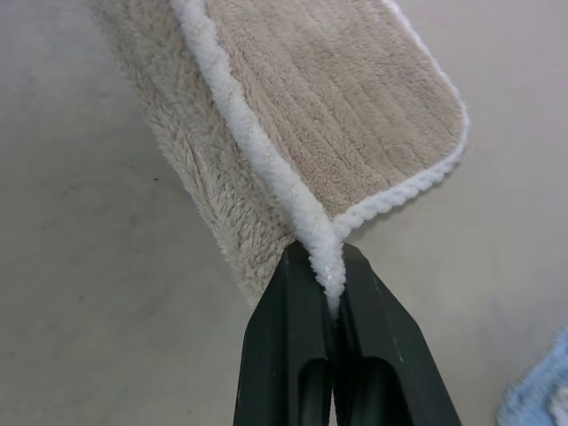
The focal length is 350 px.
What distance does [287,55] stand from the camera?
0.131 m

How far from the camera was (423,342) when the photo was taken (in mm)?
63

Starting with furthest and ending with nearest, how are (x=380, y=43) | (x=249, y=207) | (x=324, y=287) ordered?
(x=380, y=43), (x=249, y=207), (x=324, y=287)

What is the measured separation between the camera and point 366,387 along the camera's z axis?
0.198 feet

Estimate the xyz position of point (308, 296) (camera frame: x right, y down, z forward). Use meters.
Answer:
(0.005, 0.016, 0.067)

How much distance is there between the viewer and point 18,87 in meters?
0.133

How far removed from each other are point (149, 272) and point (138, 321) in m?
0.018

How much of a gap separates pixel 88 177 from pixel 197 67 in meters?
0.065

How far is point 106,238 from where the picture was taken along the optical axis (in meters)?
0.128

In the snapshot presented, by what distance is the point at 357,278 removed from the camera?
7.1 centimetres

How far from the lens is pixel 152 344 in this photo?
0.124m

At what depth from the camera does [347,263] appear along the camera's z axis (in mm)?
74

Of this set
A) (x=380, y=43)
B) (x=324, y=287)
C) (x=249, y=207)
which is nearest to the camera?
(x=324, y=287)

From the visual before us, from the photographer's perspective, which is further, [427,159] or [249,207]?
[427,159]

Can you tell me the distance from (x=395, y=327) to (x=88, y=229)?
11.3 centimetres

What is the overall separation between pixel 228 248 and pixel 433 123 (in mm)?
109

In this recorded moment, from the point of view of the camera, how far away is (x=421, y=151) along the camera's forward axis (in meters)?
0.149

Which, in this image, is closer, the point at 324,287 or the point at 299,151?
the point at 324,287

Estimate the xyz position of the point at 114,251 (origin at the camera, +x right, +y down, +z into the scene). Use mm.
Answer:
(-61, 14, 128)

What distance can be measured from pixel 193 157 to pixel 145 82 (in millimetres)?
30

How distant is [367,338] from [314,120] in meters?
0.087

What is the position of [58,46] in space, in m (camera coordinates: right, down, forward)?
(-0.089, -0.067, 0.139)
